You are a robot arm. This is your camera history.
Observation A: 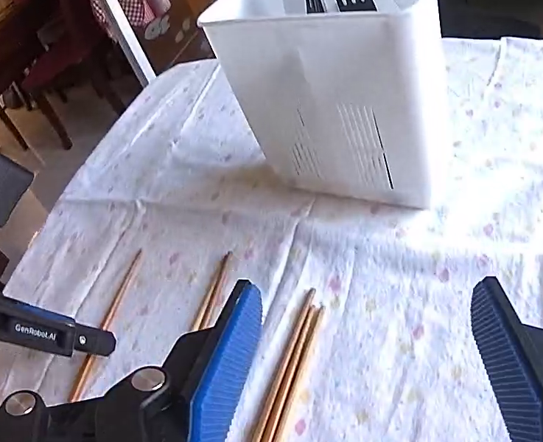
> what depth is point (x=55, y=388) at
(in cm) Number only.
32.9
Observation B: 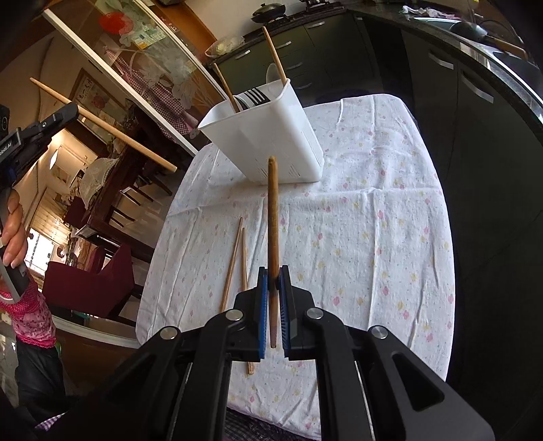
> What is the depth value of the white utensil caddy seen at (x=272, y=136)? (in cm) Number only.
25.3
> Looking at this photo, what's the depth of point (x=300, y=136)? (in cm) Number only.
24.8
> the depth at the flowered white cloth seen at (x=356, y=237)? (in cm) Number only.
25.3
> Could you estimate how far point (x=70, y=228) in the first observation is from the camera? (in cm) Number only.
45.6
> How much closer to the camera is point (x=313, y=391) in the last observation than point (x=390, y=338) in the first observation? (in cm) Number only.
8.1
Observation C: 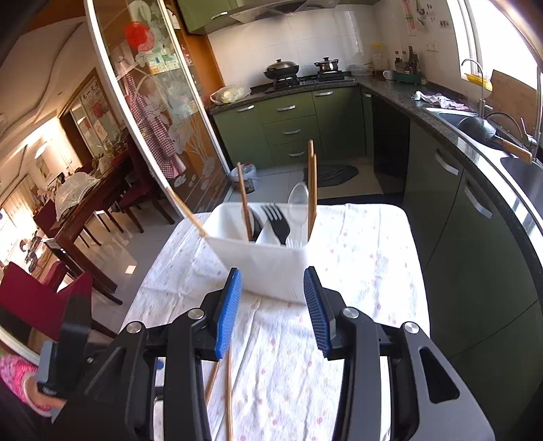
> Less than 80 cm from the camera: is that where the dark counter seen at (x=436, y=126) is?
yes
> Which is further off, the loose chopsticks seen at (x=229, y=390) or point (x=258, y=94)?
point (x=258, y=94)
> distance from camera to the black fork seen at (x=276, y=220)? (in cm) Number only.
26.9
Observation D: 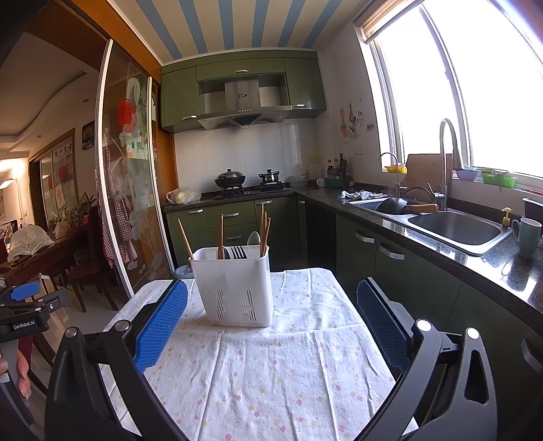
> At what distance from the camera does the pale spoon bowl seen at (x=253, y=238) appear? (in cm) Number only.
40.3
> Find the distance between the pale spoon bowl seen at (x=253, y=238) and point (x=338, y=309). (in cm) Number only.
23.7
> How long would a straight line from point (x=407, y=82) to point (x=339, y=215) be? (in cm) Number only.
115.7
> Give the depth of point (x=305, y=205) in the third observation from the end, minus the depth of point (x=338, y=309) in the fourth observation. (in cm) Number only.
-9.9
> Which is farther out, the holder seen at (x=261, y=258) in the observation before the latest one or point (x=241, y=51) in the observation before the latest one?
point (x=241, y=51) in the observation before the latest one
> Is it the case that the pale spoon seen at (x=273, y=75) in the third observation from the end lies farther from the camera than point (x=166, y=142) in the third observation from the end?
no
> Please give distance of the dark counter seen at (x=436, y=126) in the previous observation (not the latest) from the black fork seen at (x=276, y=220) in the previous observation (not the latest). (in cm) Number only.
66.0
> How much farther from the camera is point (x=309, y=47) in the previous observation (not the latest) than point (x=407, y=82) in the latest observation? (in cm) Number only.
48.8
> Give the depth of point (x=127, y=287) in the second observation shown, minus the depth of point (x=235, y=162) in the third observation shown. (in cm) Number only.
-85.9
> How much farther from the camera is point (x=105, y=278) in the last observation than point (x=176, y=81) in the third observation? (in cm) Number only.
26.4
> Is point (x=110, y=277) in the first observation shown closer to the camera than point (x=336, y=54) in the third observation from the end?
yes
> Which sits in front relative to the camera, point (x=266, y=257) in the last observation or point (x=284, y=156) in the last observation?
point (x=266, y=257) in the last observation
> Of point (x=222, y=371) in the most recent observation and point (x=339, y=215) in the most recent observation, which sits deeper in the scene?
point (x=339, y=215) in the most recent observation
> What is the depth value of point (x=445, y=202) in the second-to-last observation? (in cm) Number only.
51.0
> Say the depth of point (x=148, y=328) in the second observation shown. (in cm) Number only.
36.3
